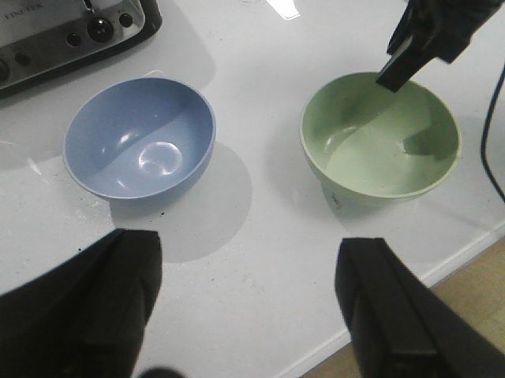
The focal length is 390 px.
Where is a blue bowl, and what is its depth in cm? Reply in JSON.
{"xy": [139, 139], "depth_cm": 40.5}
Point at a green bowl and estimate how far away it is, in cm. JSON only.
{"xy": [381, 146], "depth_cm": 39.1}
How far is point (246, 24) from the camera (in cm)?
50.7
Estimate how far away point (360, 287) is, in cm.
9.1
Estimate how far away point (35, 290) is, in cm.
7.8
